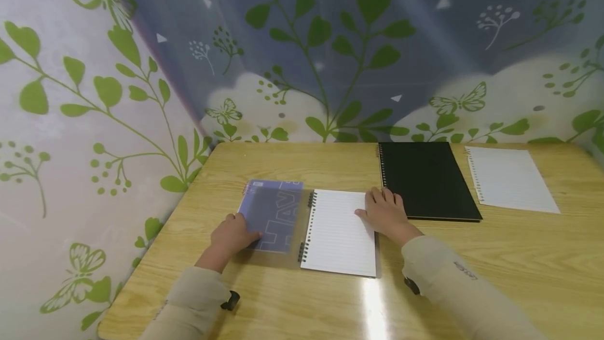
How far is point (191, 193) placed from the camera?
661 millimetres

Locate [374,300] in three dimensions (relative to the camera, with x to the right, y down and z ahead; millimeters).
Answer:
(123, 249, 415)

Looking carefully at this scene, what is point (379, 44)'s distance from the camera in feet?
1.572

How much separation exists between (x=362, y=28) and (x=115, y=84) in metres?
0.496

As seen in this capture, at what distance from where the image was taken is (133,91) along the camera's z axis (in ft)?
1.671

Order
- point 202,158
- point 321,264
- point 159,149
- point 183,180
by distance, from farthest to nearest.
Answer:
1. point 202,158
2. point 183,180
3. point 159,149
4. point 321,264

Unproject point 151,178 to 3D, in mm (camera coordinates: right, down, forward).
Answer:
(-351, 23, 565)

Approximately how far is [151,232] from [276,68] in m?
0.521

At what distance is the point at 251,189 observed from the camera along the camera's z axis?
0.633 m

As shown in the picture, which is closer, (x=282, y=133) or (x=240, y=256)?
(x=240, y=256)

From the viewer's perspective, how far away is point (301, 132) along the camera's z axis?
2.413ft

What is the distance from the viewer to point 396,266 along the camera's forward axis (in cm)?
45.2

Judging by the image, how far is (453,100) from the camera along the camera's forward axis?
21.61 inches

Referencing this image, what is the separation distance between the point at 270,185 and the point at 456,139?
51.6 centimetres

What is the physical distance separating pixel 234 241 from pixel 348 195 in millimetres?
281

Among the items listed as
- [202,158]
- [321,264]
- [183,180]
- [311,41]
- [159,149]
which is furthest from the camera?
[202,158]

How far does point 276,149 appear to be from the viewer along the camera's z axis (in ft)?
2.499

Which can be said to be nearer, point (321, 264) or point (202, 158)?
point (321, 264)

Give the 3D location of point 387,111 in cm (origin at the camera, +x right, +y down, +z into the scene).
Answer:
(21.4, -16.3, 61.1)

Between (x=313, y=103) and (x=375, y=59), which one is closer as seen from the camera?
(x=375, y=59)

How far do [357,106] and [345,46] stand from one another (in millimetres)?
166

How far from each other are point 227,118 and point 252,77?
0.189 m

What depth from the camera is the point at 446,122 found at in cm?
61.8
